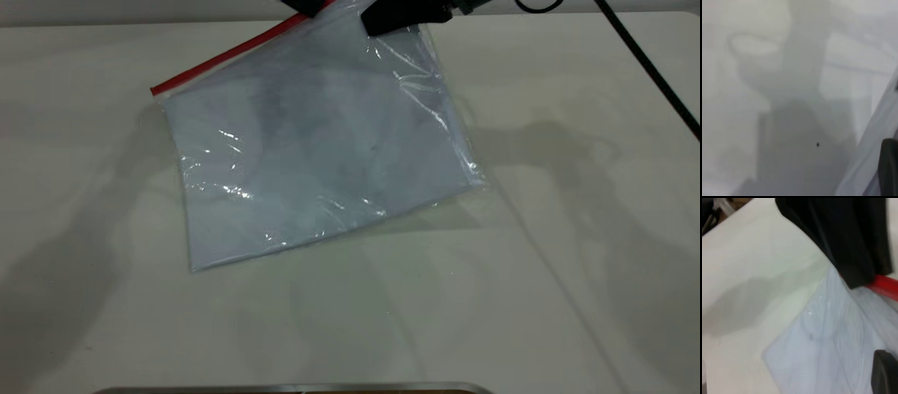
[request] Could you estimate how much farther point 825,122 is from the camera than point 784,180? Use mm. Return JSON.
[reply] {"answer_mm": 54}
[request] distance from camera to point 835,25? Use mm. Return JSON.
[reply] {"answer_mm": 422}
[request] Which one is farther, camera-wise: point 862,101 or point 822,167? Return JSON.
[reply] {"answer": "point 862,101"}
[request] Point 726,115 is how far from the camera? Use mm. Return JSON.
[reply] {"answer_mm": 289}
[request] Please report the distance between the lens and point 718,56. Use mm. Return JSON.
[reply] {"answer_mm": 313}
